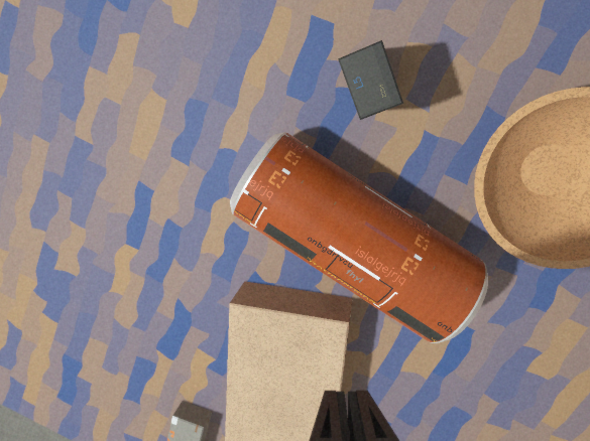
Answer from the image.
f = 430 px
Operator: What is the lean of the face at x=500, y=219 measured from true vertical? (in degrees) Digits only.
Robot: 33
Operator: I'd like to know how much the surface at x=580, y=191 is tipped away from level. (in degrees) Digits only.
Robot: 42
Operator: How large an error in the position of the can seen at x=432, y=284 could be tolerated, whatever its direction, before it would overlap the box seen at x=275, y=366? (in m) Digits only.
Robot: 0.018
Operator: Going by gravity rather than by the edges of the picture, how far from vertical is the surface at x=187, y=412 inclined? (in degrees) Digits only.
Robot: 0
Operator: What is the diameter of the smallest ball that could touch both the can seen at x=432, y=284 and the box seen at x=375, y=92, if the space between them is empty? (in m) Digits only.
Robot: 0.029
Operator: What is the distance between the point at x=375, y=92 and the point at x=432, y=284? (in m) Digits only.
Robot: 0.095
